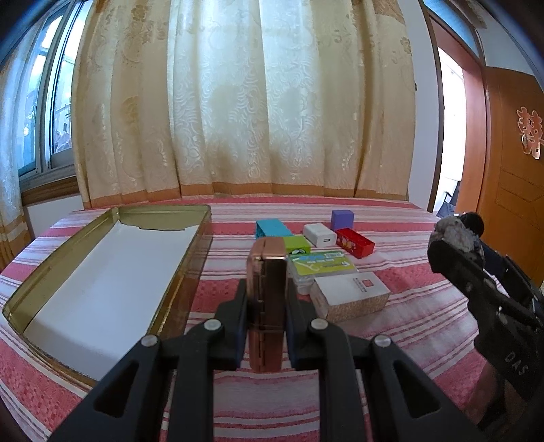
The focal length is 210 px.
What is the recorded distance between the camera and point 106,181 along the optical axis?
0.443m

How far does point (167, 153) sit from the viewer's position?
0.454 meters

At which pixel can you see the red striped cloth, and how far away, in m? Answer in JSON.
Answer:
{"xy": [408, 322], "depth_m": 0.170}

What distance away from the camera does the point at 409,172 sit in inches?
23.57

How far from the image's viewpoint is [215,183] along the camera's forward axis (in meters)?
0.541

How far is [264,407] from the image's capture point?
105mm

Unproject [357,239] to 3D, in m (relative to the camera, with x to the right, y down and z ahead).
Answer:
(0.142, 0.011, 0.301)

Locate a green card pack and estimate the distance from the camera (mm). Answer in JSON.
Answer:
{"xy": [320, 263], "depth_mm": 231}

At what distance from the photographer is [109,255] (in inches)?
9.69

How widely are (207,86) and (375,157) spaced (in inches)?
20.75

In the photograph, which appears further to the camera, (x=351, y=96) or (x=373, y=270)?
(x=351, y=96)

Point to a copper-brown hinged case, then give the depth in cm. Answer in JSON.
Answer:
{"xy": [266, 298], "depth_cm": 9.2}

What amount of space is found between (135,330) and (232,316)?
0.135m

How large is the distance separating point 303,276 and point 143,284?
0.182 m

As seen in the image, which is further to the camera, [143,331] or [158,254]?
[158,254]

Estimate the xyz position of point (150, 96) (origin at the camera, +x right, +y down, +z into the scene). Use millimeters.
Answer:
(-280, -331, 367)

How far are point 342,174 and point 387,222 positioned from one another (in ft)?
0.685

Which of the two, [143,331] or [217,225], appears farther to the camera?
[217,225]

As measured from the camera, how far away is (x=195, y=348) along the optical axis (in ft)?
0.207

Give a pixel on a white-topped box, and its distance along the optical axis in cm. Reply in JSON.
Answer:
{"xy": [349, 293], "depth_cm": 18.4}

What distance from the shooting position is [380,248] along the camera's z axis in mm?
318
